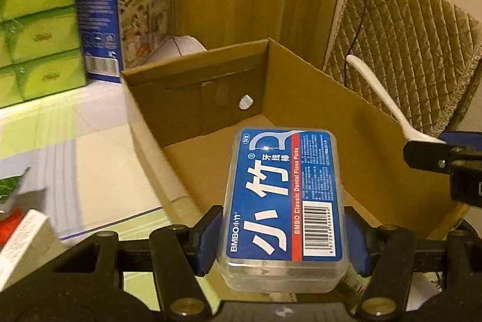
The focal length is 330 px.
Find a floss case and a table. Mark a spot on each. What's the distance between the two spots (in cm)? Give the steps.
Floss case: pixel (284, 201), depth ~ 14.2 cm
Table: pixel (85, 135), depth ~ 43.2 cm
Difference across the image ~ 30.4 cm
Depth difference = 43.2 - 14.2 = 29.0 cm
Straight-line distance = sqrt(difference across the image**2 + depth difference**2) = sqrt(30.4**2 + 29.0**2) = 42.0 cm
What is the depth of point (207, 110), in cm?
44.5
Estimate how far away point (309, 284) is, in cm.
12.9
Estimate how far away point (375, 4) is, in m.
0.78
